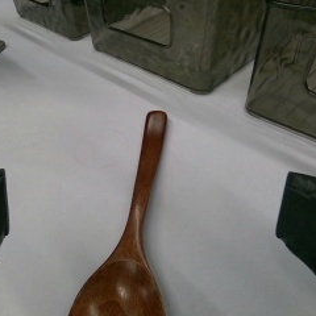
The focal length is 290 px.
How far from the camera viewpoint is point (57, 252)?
0.483 feet

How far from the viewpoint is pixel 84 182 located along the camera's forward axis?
0.180 metres

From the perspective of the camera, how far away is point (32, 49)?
0.317 meters

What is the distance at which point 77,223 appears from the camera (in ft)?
0.522

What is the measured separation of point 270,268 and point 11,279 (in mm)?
127

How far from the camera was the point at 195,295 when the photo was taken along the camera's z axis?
0.133 metres

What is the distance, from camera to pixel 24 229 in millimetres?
157

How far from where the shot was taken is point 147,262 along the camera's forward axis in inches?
5.68

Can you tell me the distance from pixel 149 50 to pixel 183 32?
4.3 cm

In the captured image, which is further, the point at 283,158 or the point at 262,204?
the point at 283,158

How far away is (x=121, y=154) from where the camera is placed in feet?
0.643

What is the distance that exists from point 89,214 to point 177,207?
0.051 m

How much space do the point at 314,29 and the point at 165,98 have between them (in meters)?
0.107

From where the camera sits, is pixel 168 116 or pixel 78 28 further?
pixel 78 28

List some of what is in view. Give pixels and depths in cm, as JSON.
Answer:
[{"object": "brown wooden spoon", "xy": [140, 217], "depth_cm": 15.1}]

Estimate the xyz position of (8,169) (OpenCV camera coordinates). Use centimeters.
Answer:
(-10.6, 0.8, 18.9)

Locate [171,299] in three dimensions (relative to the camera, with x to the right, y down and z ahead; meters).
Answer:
(0.006, 0.064, 0.132)

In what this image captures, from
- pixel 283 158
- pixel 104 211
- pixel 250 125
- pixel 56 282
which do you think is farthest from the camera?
pixel 250 125
